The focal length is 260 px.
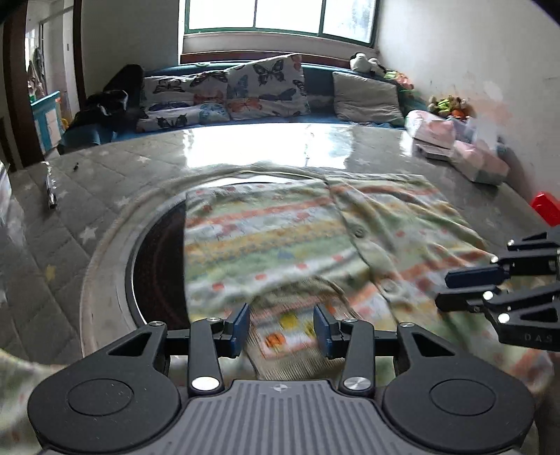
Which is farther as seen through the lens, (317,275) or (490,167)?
(490,167)

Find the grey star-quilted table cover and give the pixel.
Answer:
[105, 182]

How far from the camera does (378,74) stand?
71.23 inches

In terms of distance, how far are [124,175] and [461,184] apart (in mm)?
548

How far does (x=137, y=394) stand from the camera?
0.164 feet

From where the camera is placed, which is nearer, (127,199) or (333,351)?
(333,351)

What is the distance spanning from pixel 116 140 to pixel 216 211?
1400 millimetres

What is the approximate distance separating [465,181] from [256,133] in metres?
0.405

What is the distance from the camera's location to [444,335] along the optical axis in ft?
0.537

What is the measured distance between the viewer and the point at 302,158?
1.201ft

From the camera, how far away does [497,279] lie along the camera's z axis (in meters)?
0.156

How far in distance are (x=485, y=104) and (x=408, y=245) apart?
2061 mm

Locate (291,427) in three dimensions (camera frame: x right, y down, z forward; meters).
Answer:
(0.002, 0.038, 0.045)

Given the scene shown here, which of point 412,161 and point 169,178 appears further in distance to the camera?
point 412,161

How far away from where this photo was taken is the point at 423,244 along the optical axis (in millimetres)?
238

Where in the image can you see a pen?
(50, 191)

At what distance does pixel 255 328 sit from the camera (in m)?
0.167

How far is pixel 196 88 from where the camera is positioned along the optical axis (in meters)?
1.417

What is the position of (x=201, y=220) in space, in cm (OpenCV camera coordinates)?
(-7.9, -2.5, 24.6)
